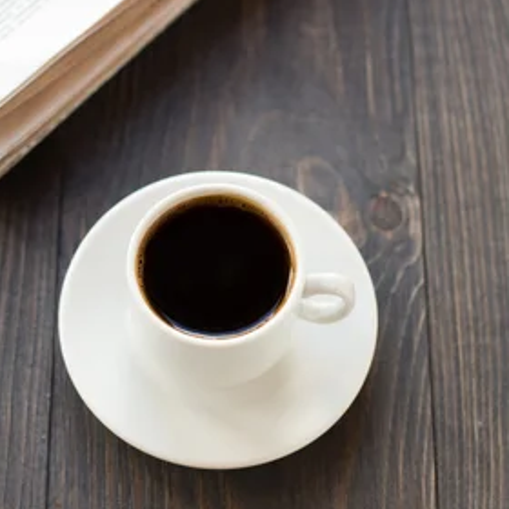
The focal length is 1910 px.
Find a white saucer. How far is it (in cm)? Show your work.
Position in the image: (228, 409)
Endpoints: (60, 333), (369, 366)
Apparent span = √((369 − 60)² + (366 − 333)²) = 311 px
Actual span ≈ 12.5 cm
Depth = focal length × actual span / apparent span = 1910 × 12.5 / 311 = 76.8 cm
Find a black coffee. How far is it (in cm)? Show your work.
Position in the image: (215, 266)
Endpoints: (139, 269), (291, 264)
Apparent span = √((291 − 139)² + (269 − 264)²) = 152 px
Actual span ≈ 6.0 cm
Depth = focal length × actual span / apparent span = 1910 × 6.0 / 152 = 75.4 cm
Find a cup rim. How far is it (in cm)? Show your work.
Position in the image: (202, 195)
Endpoints: (128, 248), (302, 275)
Apparent span = √((302 − 128)² + (275 − 248)²) = 176 px
Actual span ≈ 6.9 cm
Depth = focal length × actual span / apparent span = 1910 × 6.9 / 176 = 74.9 cm
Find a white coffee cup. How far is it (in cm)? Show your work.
Position in the image: (244, 342)
Endpoints: (129, 326), (349, 280)
Apparent span = √((349 − 129)² + (326 − 280)²) = 225 px
Actual span ≈ 8.6 cm
Depth = focal length × actual span / apparent span = 1910 × 8.6 / 225 = 73.0 cm
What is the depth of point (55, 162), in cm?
84.7
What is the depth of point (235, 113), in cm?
85.7
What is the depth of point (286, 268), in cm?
74.1
